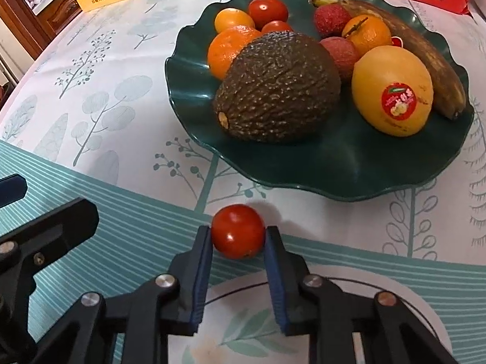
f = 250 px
[request] If this photo were turned upside down, would the dark avocado show up to the right or left of the brown banana?
[reply] right
[request] Suppose someone exchanges the positions of the dark avocado and the stickered yellow-orange fruit at (391, 81); where would the stickered yellow-orange fruit at (391, 81) sit relative to the dark avocado in the photo, left or right?
[reply] left
[request] Setting something down next to the stickered yellow-orange fruit at (391, 81) but not between the stickered yellow-orange fruit at (391, 81) and the tomato at (237, 227), which side of the stickered yellow-orange fruit at (391, 81) should it go, left or right?
[reply] right
[request] If you need the longer item, which of the tomato at (237, 227) or the dark avocado should you not choose?
[reply] the tomato
[request] Looking from the bottom of the picture upward, is the brown banana seen earlier than the tomato at (237, 227)?
[reply] no
[request] Which of the tomato at (237, 227) or the dark avocado would a compact lightbox more easily hold for photographing?
[reply] the tomato
